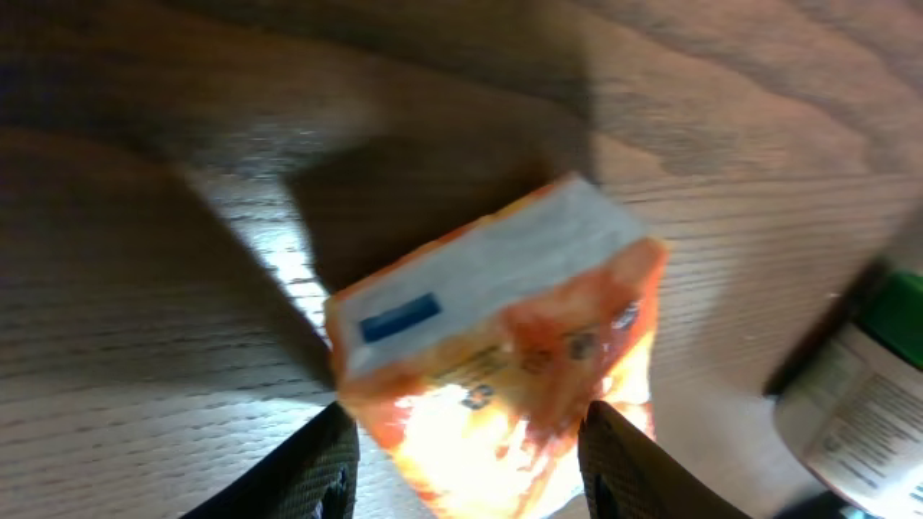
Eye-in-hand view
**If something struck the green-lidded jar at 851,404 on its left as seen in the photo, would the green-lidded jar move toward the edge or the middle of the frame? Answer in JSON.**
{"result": "the edge"}

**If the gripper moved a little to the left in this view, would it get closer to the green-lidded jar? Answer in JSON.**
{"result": "no"}

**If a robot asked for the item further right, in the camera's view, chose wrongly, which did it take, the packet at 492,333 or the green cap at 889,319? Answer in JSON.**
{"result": "the packet"}

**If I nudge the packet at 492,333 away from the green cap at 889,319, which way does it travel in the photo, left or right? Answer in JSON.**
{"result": "left"}

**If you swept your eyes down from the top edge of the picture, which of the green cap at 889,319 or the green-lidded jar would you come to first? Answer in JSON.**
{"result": "the green cap"}

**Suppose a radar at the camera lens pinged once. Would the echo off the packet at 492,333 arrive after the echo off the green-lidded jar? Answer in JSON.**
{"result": "no"}

